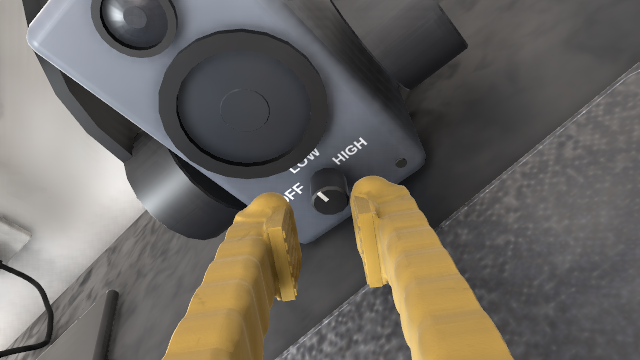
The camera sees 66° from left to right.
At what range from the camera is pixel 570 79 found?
23.6 cm

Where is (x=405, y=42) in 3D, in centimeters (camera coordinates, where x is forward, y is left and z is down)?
(23.2, -4.0, -6.5)

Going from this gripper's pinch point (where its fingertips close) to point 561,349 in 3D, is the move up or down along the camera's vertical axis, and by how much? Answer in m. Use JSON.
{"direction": "down", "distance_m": 0.034}

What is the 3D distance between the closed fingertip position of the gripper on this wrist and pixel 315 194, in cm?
2.4

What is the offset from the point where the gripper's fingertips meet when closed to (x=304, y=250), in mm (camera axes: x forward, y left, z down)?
(72, 12, 20)

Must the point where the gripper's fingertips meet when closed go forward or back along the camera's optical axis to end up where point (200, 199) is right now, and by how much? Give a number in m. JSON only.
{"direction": "forward", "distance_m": 0.050}

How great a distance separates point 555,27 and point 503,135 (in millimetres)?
73

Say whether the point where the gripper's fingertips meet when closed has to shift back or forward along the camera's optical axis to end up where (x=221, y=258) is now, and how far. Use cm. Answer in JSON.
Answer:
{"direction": "back", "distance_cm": 5.2}

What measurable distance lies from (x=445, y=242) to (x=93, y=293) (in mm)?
431

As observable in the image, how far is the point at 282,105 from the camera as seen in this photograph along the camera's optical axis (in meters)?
0.236

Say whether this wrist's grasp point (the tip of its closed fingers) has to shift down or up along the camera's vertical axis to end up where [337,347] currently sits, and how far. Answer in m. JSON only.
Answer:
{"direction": "down", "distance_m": 0.057}

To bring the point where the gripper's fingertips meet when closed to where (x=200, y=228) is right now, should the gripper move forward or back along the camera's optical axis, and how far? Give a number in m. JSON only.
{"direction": "forward", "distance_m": 0.067}

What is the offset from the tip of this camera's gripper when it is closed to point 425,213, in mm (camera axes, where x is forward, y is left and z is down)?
(19, -51, -6)

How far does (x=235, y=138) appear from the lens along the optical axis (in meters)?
0.246

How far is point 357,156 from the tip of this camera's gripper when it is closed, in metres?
0.048

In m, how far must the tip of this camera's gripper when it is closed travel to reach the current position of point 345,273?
0.045

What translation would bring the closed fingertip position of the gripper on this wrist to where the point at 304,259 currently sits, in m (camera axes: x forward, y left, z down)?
(0.067, 0.012, 0.025)

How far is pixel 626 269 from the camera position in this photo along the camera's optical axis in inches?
6.52

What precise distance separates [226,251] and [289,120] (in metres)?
0.082

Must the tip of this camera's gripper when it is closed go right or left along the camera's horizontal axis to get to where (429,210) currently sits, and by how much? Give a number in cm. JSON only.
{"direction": "right", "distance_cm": 5.3}
